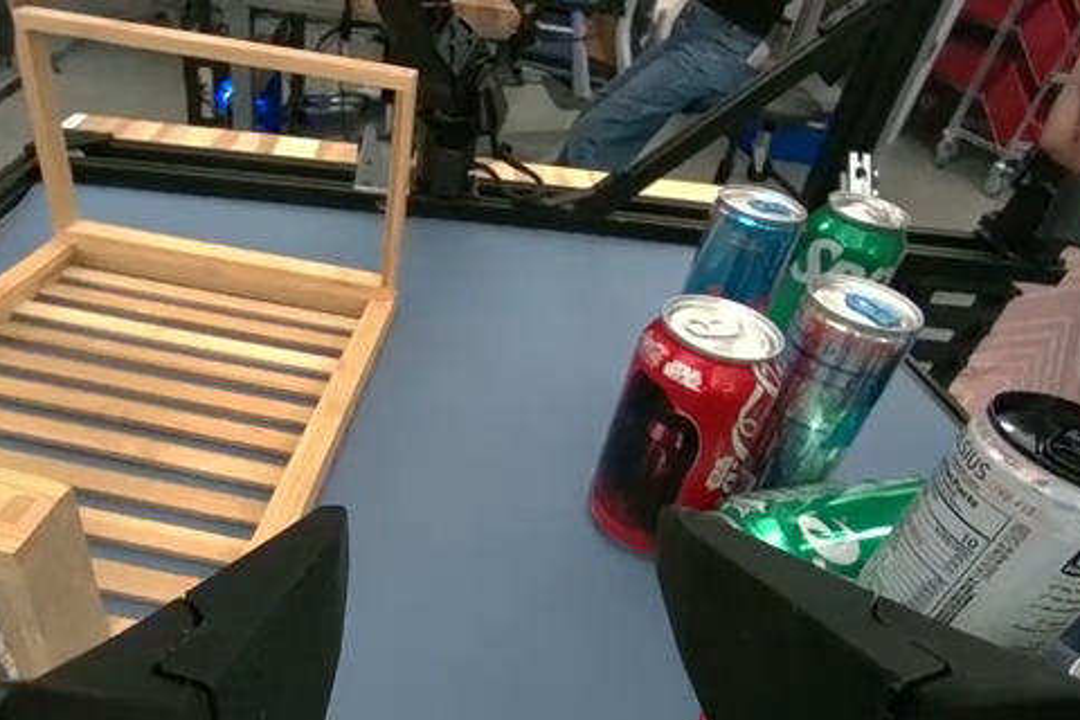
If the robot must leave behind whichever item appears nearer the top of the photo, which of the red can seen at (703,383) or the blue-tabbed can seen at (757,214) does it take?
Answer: the red can
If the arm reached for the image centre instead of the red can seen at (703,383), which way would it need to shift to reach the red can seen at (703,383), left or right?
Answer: right
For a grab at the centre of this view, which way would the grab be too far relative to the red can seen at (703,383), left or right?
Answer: left
